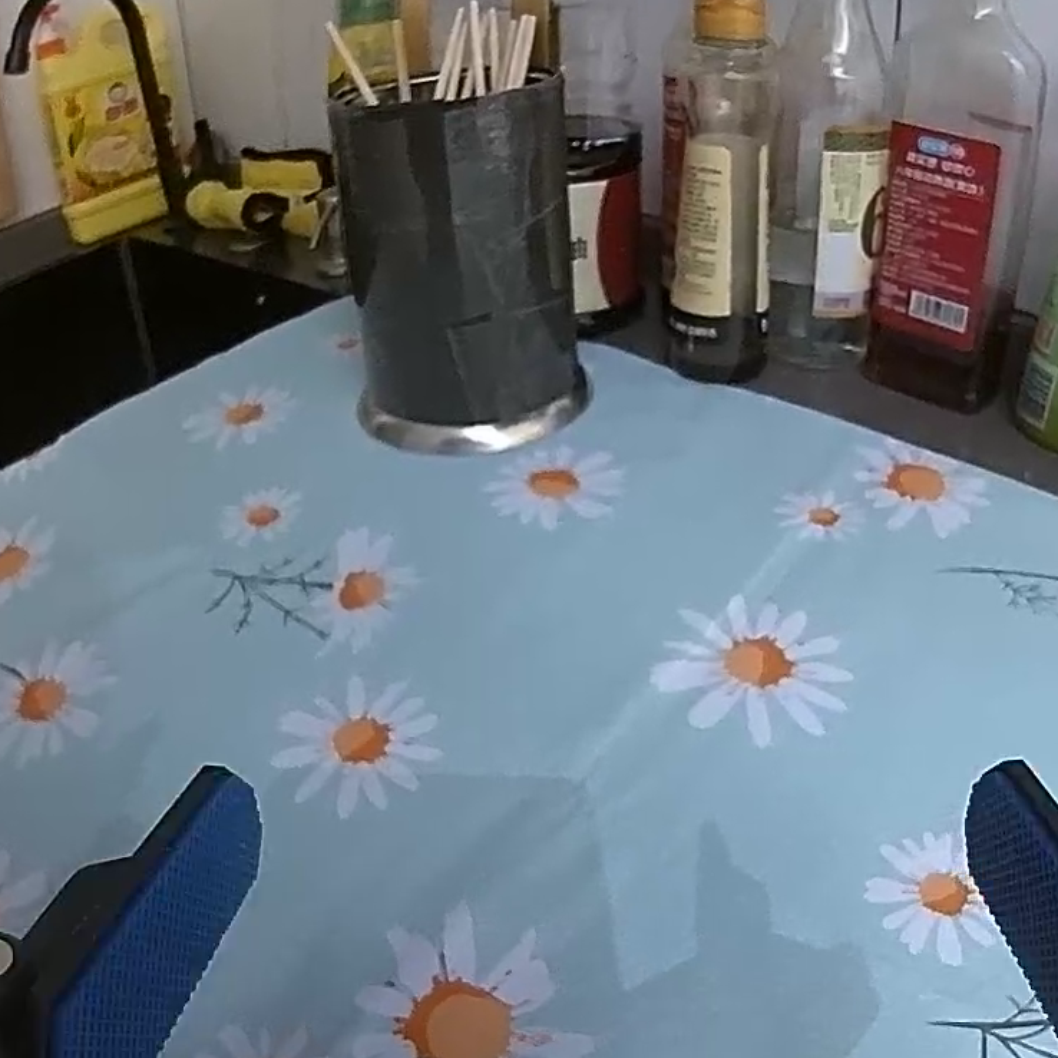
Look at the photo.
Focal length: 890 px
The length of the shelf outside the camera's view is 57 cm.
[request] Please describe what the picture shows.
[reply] The picture shows a kitchen counter partly covered by a light blue floral cloth, with a dark cylindrical container of sticks standing on it, bottles and a sink behind, and two blue gripper fingers in the foreground.
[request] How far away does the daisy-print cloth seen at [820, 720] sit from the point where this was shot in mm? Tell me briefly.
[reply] The daisy-print cloth seen at [820, 720] appears at a camera distance of 273 millimetres.
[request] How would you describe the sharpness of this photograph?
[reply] Somewhat soft and grainy
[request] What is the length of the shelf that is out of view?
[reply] The shelf is 57 cm long.
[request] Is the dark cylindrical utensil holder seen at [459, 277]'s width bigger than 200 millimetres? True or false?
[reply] false
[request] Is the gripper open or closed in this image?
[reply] The gripper is open.
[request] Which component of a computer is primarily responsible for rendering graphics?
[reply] The graphics processing unit (GPU)
